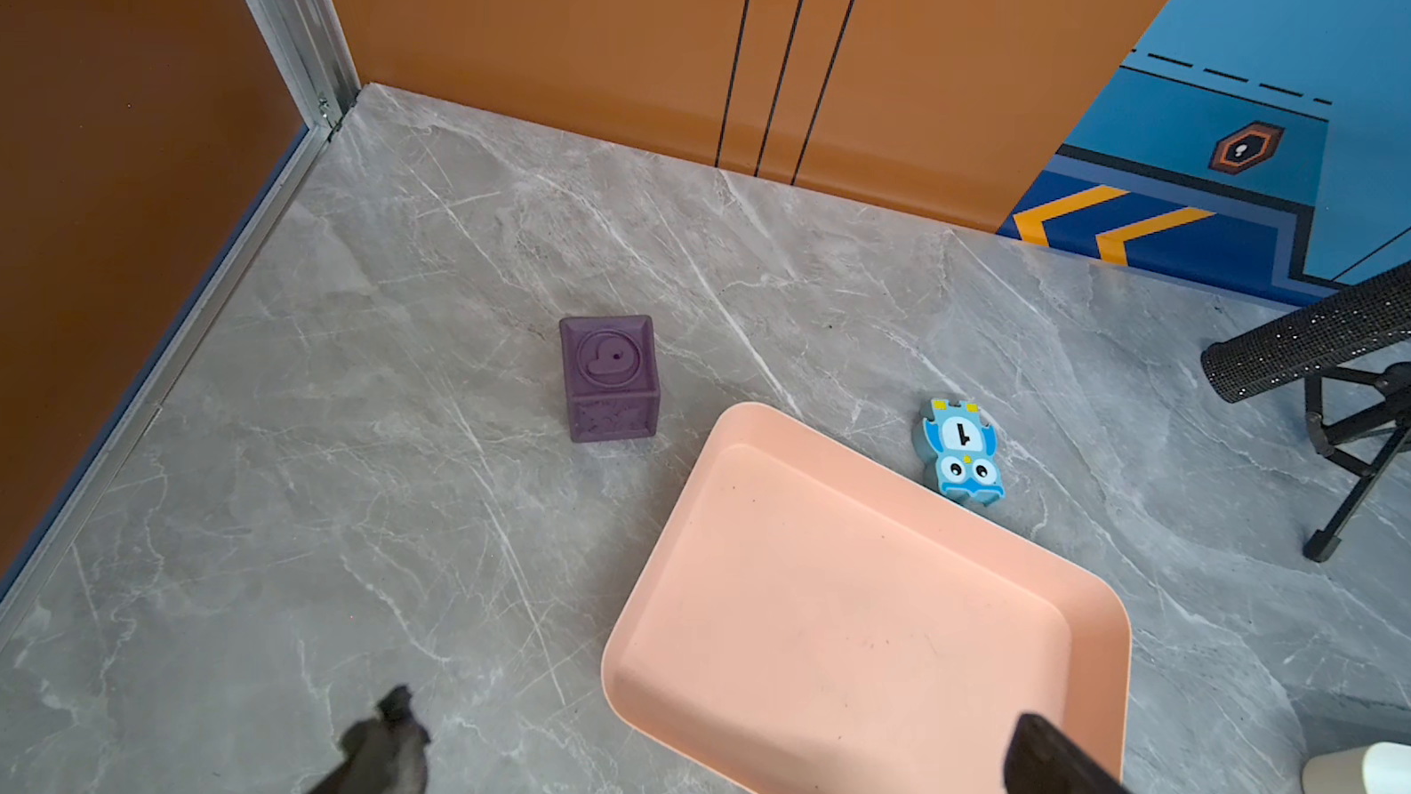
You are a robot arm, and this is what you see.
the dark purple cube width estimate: 5.3 cm
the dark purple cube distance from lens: 35.8 cm
